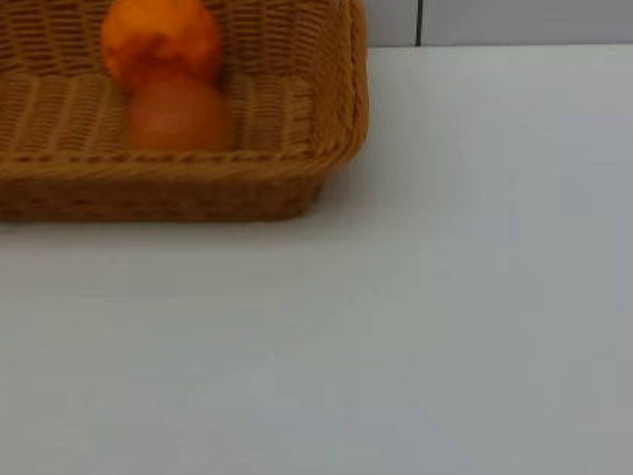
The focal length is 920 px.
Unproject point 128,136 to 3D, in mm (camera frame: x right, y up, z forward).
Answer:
(-111, 59, 550)

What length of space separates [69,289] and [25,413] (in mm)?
85

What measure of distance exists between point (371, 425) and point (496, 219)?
168 mm

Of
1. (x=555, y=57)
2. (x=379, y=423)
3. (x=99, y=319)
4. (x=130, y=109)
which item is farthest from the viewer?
(x=555, y=57)

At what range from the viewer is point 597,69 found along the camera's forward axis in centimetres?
66.1

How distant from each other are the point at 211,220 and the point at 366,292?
0.354 ft

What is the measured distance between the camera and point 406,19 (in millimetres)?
677

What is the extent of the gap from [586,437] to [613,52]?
0.341 meters

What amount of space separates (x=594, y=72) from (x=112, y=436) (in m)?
0.422

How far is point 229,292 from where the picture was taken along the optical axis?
0.514 m

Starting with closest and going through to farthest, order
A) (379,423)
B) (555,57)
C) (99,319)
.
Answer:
(379,423), (99,319), (555,57)

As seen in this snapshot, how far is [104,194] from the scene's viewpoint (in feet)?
1.711

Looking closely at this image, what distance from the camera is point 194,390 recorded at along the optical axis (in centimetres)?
46.5

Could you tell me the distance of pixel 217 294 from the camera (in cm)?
51.3

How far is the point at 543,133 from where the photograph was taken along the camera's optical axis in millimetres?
611

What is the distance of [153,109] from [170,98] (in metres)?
0.012

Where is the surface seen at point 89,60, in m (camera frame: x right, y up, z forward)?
(-0.158, 0.122, 0.652)

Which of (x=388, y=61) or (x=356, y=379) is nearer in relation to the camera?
(x=356, y=379)

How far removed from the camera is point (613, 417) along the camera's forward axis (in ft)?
1.464

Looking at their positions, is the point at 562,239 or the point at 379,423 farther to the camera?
the point at 562,239

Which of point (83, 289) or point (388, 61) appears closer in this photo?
point (83, 289)

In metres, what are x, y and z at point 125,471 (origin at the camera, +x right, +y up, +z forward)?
(-0.090, -0.110, 0.431)

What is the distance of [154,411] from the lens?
17.96 inches
